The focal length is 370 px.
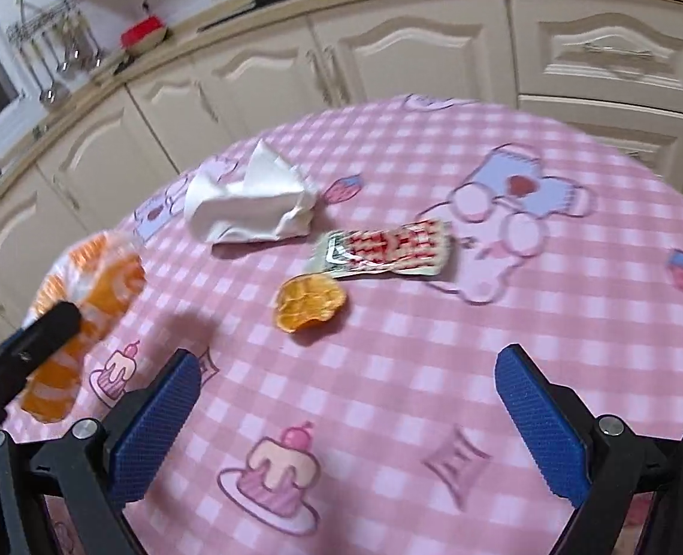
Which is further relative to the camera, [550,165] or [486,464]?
[550,165]

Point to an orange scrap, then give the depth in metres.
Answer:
(310, 302), 0.194 metres

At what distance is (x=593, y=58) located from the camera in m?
0.45

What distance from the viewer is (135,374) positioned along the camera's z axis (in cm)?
21.1

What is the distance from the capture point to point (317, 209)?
0.26m

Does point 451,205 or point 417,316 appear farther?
point 451,205

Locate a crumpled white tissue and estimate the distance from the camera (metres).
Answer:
(250, 206), 0.227 metres

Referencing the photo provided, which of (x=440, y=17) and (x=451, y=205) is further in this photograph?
(x=440, y=17)

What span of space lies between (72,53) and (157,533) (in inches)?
76.27

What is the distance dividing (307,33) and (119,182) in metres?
0.86

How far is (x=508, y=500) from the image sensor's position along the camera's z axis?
4.41 inches

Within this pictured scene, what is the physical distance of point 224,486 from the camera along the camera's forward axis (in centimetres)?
15.0

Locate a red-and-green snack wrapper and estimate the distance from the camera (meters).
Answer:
(385, 254), 0.201 meters

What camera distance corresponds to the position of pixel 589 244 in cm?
16.6

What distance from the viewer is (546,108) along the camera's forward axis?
1.887ft

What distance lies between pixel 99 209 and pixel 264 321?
118.2 centimetres

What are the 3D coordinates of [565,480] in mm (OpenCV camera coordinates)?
(51, 49, 65)

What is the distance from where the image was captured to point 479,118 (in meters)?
0.27

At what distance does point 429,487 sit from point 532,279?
0.11 m

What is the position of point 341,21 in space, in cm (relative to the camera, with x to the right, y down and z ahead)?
(-0.2, -50.5, 60.8)
